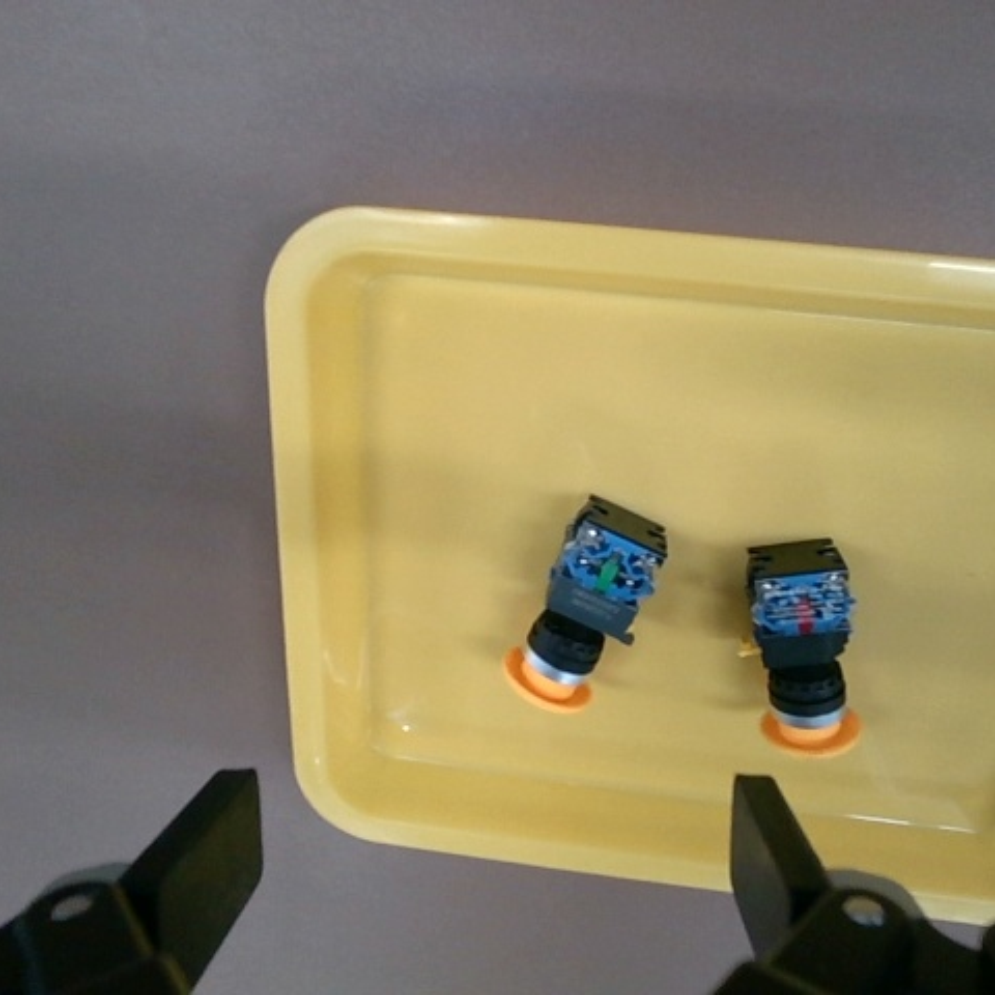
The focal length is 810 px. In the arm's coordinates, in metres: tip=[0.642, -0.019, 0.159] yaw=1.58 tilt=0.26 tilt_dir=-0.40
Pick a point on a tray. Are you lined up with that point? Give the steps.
Tray: pixel (714, 247)
Spot straight below the gripper: (564, 524)
Offset right in the image: about 0.048 m
Offset up in the image: about 0.100 m
Image right, in the arm's axes = (cos(yaw), sin(yaw)) = (cos(1.58), sin(1.58)) = (-0.009, 1.000)
Image up, in the arm's axes = (-sin(yaw), cos(yaw)) = (-1.000, -0.009)
Move = offset right * image right + offset up * image up = 0.048 * (-0.009, 1.000) + 0.100 * (-1.000, -0.009) = (-0.100, 0.047) m
Target = tip + move = (0.642, -0.019) + (-0.100, 0.047) = (0.542, 0.028) m
Distance to move = sqrt((-0.100)^2 + 0.047^2) = 0.110 m
Lined up (within 0.02 m)? 0.110 >= 0.02, so no
